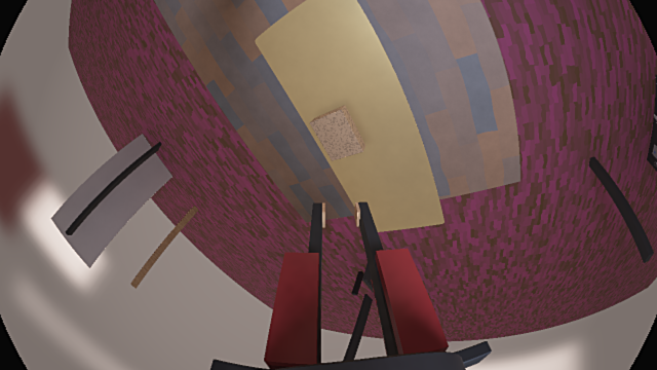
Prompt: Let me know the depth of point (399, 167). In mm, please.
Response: 438 millimeters

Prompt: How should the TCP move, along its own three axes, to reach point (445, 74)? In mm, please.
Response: right: 185 millimeters; up: 130 millimeters; forward: 196 millimeters

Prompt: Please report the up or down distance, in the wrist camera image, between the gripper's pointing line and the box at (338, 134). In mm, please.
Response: up: 5 millimeters

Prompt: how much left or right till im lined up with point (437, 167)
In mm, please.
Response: right: 216 millimeters

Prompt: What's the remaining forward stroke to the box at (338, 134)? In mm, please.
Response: 271 millimeters

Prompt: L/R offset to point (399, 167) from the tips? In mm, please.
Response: right: 143 millimeters

